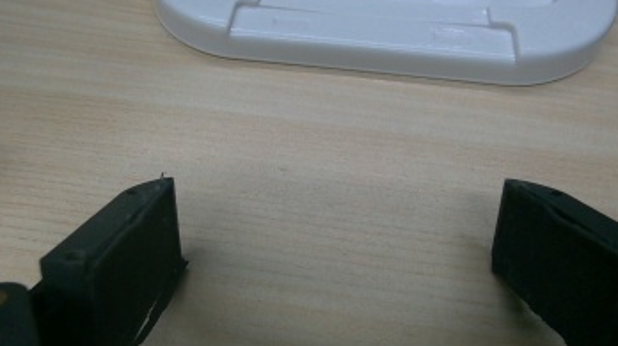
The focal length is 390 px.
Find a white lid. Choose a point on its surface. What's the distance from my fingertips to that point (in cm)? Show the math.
Where the fingertips would meet: pixel (331, 194), depth ≈ 11.2 cm
White lid: pixel (388, 6), depth ≈ 14.1 cm
Forward = object depth - fingertip depth = 14.1 - 11.2 = 2.9 cm
Right of the fingertips ≈ 2.3 cm
Down from the fingertips ≈ -6.7 cm
Distance = √(forward² + right² + down²) = √(2.9² + 2.3² + (-6.7)²) = 7.7 cm
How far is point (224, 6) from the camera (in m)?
0.130
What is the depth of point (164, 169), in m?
0.113
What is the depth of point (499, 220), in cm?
8.4
